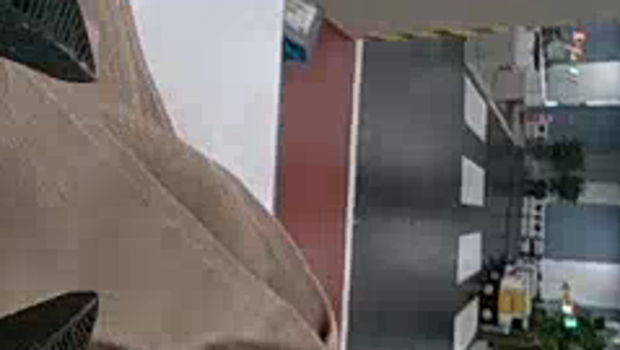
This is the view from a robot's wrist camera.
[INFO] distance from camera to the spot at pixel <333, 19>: 271.4 centimetres
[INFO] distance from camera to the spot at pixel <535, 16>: 251.3 centimetres
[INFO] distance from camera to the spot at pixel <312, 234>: 294.7 centimetres
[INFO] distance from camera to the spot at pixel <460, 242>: 654.0 centimetres
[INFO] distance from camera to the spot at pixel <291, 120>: 273.5 centimetres
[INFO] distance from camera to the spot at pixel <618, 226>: 1235.6 centimetres
